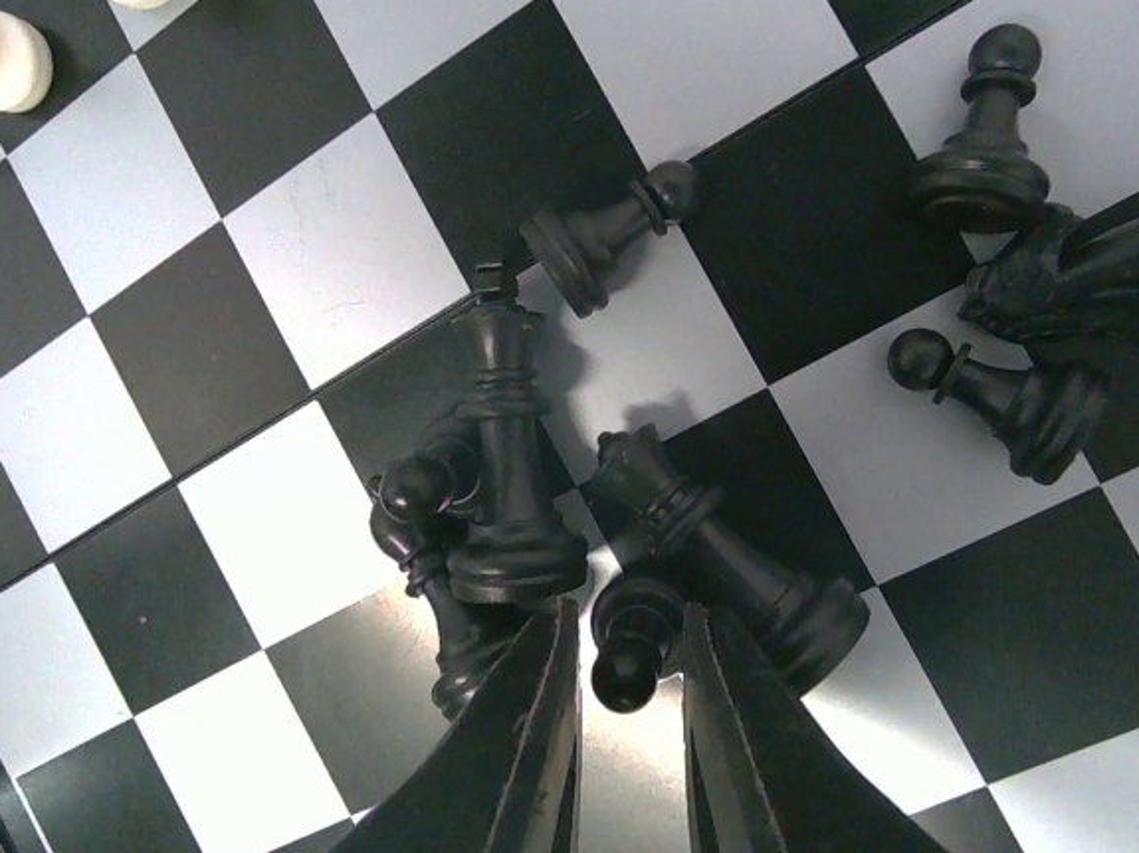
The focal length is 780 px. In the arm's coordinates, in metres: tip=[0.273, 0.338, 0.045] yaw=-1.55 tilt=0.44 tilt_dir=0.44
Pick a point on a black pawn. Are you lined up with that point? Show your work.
Black pawn: at (979, 185)
Going straight down, the gripper lands at: (631, 647)
Gap right in the image ≈ 0.040 m
Gap up in the image ≈ 0.055 m
Image right, in the arm's axes = (cos(yaw), sin(yaw)) = (cos(-1.55), sin(-1.55)) = (0.021, -1.000)
Image up, in the arm's axes = (-sin(yaw), cos(yaw)) = (1.000, 0.021)
Move = gap right · image right + gap up · image up = 0.040 · (0.021, -1.000) + 0.055 · (1.000, 0.021) = (0.056, -0.039) m
Goal = tip + move = (0.273, 0.338) + (0.056, -0.039) = (0.329, 0.299) m
Length of the move = √(0.056² + (-0.039)²) = 0.068 m
Lined up (within 0.02 m)? 0.068 ≥ 0.02, so no
